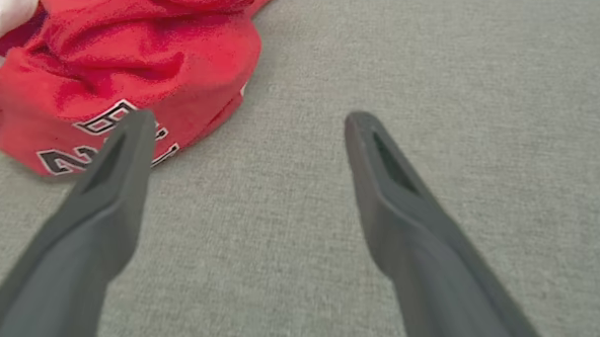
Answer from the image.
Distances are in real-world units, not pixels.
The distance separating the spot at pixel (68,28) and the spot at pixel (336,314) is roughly 173 mm.
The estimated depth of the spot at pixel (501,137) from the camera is 255 mm.
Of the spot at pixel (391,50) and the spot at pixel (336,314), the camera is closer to the spot at pixel (336,314).
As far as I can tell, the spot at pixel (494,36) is 322 mm from the camera.
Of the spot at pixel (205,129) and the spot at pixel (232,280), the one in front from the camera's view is the spot at pixel (232,280).
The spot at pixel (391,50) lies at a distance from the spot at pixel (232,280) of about 184 mm.
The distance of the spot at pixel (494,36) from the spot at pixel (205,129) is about 200 mm.
